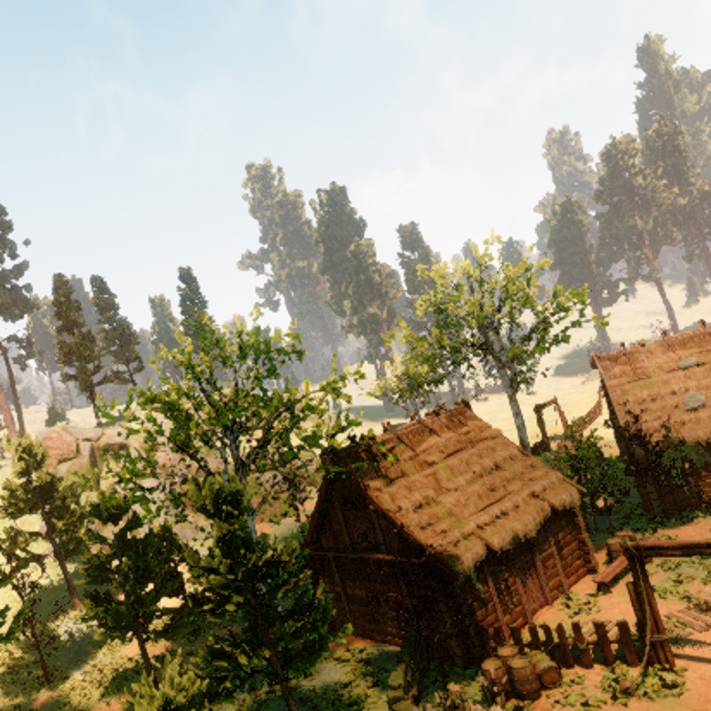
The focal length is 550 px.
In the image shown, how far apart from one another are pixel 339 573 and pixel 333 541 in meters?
1.36

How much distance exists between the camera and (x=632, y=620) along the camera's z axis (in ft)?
61.4

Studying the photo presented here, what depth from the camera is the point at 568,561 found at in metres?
22.4

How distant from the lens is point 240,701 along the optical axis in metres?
19.1

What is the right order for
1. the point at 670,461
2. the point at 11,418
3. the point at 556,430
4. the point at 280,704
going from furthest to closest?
the point at 11,418 > the point at 556,430 > the point at 670,461 > the point at 280,704

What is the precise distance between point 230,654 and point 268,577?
2287 millimetres

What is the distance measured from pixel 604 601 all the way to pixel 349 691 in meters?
9.74

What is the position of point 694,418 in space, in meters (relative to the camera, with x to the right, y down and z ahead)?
(15.71, 3.22, 27.82)

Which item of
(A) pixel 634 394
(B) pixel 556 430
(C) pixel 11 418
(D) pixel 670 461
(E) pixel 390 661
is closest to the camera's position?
(E) pixel 390 661

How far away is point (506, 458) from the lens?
933 inches

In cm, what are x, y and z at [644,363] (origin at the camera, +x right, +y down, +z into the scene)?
(1497, 70, 3116)

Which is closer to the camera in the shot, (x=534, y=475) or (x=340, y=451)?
(x=340, y=451)

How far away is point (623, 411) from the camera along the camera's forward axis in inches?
1166

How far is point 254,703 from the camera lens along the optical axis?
736 inches

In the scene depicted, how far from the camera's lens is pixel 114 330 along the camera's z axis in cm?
6369

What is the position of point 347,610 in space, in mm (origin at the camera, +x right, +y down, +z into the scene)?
(-370, 10786, 22316)

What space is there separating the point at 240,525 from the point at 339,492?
7.63 metres

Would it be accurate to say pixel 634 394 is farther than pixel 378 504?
Yes

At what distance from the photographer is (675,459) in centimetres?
2732

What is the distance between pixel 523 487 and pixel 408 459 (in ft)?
15.4

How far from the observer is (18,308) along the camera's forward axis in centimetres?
6685

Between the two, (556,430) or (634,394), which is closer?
(634,394)

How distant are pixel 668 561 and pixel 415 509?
34.8 ft
